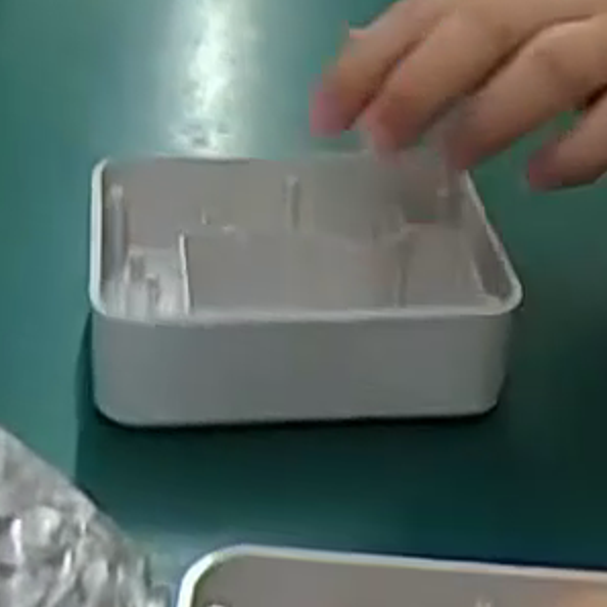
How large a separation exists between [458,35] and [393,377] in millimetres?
103

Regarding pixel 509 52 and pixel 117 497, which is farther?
pixel 117 497

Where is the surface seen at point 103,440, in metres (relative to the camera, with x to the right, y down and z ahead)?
(-0.059, 0.040, 0.401)

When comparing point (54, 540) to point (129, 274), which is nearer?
point (54, 540)

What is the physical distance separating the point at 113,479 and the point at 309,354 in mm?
73

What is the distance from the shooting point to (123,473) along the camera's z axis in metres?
0.408

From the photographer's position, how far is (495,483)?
1.384ft

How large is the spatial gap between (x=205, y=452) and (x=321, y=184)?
4.10 inches

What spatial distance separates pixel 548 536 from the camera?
1.402 feet

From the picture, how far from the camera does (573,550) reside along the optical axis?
0.427 meters

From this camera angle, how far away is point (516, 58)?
0.357 meters

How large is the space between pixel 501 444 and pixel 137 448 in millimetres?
112

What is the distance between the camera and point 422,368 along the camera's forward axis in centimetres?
39.5

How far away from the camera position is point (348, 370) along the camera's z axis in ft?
1.288

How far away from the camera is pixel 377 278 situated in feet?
1.400

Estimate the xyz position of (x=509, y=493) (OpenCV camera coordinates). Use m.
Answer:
(0.065, 0.059, 0.422)

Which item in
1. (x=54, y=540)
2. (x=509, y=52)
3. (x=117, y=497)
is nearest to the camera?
(x=54, y=540)

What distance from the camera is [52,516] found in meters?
0.306

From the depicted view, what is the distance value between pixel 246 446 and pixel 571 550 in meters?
0.110

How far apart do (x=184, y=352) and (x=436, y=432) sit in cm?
8.5

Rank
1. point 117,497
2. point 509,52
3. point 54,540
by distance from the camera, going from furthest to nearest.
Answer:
1. point 117,497
2. point 509,52
3. point 54,540

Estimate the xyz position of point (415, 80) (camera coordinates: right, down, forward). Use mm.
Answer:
(31, -62, 369)
